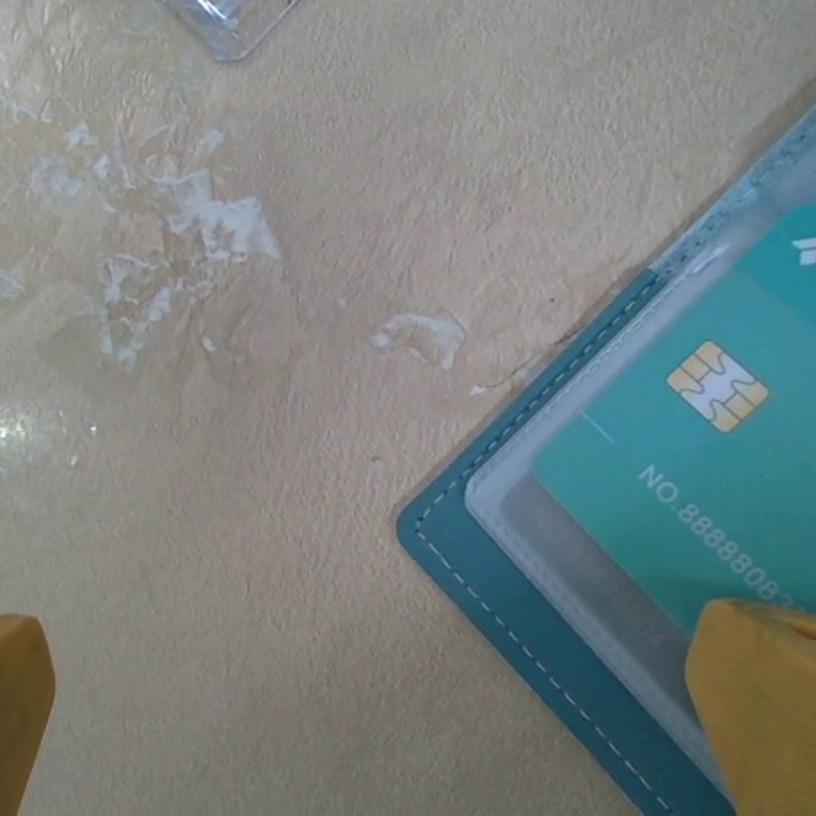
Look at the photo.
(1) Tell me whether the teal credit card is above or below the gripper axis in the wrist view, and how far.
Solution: up: 2.1 centimeters
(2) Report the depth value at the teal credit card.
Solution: about 9.4 centimeters
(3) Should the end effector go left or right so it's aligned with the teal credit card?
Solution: right
